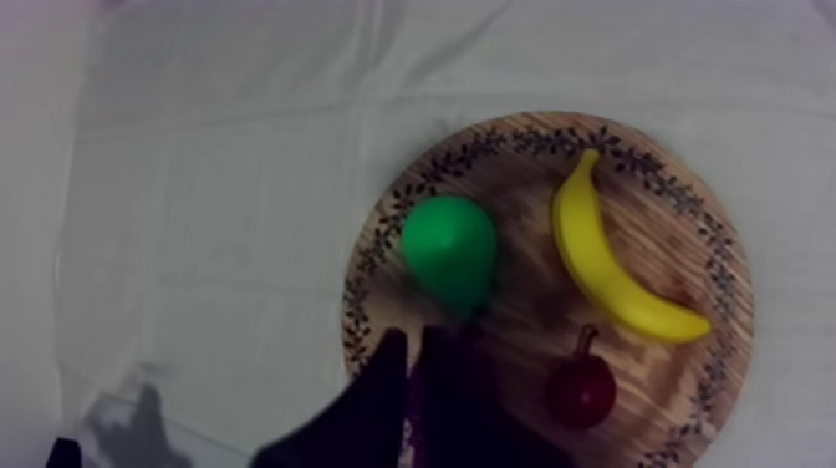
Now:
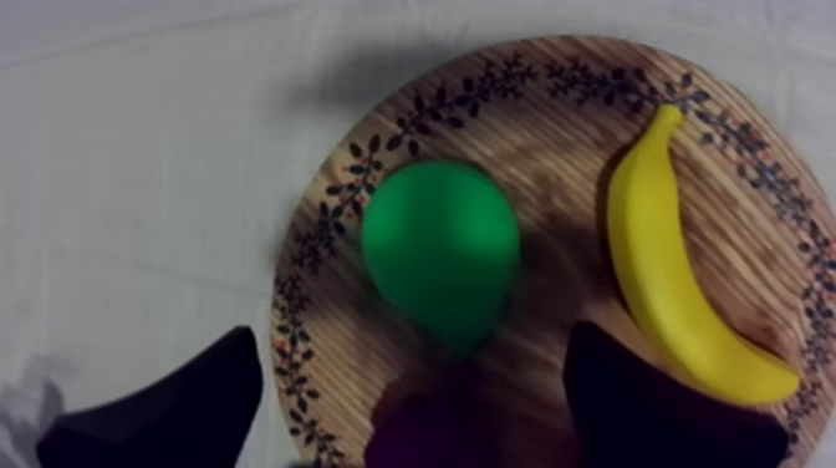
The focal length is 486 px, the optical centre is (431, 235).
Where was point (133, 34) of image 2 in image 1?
[232, 118]
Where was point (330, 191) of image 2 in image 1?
[381, 221]
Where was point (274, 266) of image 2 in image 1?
[344, 273]
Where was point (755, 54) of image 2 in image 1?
[656, 105]
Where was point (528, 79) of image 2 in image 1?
[501, 142]
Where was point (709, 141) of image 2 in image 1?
[622, 168]
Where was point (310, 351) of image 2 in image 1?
[368, 328]
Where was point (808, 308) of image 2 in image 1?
[712, 274]
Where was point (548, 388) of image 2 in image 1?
[528, 343]
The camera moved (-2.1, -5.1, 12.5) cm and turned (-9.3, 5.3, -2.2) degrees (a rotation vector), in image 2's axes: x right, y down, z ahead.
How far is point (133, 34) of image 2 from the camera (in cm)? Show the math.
Same point in image 1: (232, 118)
Lens distortion: too large to triangulate
Depth ≈ 26.9 cm
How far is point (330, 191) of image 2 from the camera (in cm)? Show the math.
Same point in image 1: (381, 221)
Lens distortion: small
Without the rotation = (381, 221) rotated by (9.3, -5.3, 2.2) degrees = (336, 137)
Shift in y = 137 − 191 = -54 px
Pixels from centre = 137 − 235 = -98 px
Depth = (focal length × move down − pixels from centre × move ahead) ÷ shift = (486 × (-5.1) − (-98) × 12.5) ÷ (-54) = (-2478.6 − (-1225)) ÷ (-54) = -1253.6 ÷ (-54) = 23.2 cm
